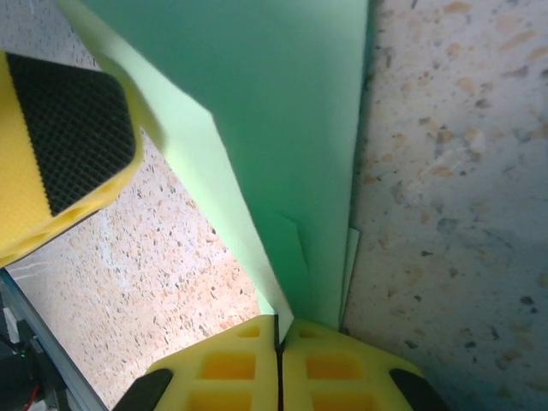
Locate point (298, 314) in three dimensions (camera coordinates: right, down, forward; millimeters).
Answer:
(6, 27, 86)

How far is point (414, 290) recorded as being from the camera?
0.068m

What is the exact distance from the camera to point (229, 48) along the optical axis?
74 millimetres

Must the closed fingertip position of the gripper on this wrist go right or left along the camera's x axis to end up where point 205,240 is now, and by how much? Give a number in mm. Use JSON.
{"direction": "left", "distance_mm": 26}

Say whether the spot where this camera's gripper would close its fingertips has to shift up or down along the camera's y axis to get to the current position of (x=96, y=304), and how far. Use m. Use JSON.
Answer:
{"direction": "down", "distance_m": 0.030}

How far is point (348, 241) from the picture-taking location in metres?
0.077

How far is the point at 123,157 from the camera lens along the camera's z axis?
5.8 centimetres

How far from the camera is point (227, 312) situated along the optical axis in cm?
11.7

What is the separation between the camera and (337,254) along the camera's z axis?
0.254ft

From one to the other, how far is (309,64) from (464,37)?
29 millimetres

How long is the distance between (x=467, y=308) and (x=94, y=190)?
0.072 metres

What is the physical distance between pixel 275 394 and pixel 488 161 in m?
0.052

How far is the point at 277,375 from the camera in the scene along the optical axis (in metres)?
0.061

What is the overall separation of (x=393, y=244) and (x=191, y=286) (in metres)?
0.087

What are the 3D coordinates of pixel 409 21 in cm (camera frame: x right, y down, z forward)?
(2.4, -3.4, 6.0)

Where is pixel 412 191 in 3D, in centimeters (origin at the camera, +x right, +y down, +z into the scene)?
(2.7, -0.3, 6.5)

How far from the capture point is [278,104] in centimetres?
7.4

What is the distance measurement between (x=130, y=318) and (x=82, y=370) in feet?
0.523

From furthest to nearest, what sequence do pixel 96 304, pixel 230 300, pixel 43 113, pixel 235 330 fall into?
pixel 96 304 → pixel 230 300 → pixel 235 330 → pixel 43 113

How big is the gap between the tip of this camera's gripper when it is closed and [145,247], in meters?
0.087

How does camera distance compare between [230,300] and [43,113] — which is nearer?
[43,113]

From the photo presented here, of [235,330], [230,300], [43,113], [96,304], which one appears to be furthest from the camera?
[96,304]

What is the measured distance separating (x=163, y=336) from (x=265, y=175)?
0.115 metres

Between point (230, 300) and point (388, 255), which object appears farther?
point (230, 300)

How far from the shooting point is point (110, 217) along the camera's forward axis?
0.178m

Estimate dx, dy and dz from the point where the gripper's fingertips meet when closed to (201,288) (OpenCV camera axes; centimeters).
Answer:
(-2.9, -0.4, 3.3)

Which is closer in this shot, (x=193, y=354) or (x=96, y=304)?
(x=193, y=354)
